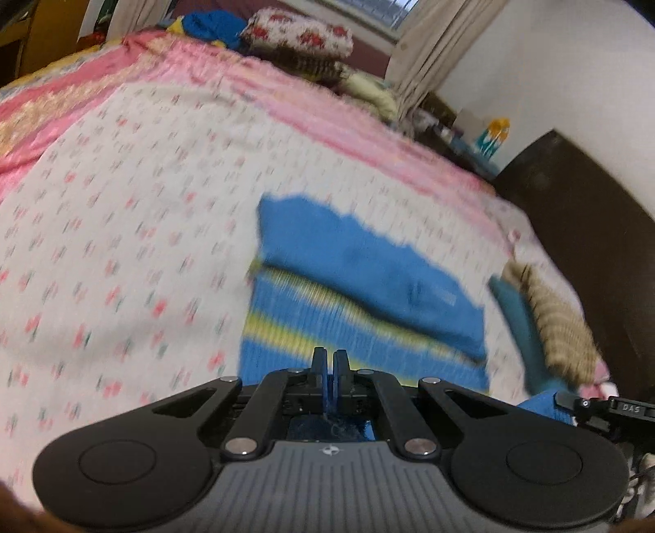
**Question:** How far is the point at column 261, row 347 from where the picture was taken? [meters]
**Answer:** 0.249 m.

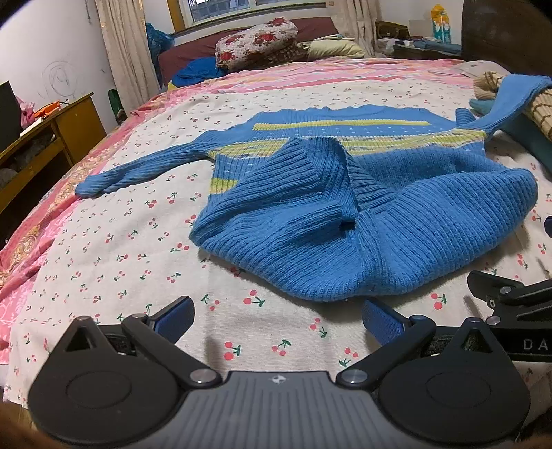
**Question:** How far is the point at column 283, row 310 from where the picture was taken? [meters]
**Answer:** 0.182 m.

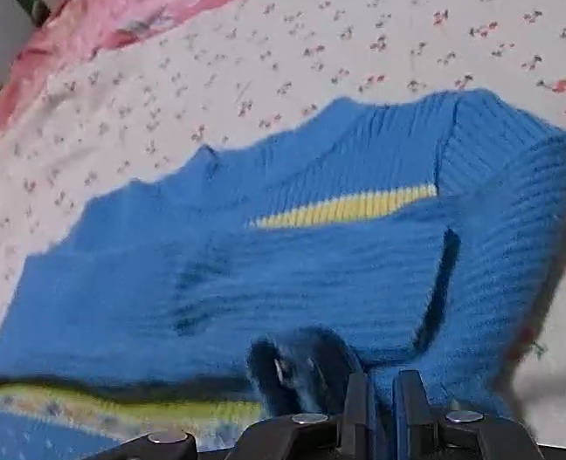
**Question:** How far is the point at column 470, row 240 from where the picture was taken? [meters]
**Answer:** 0.245 m.

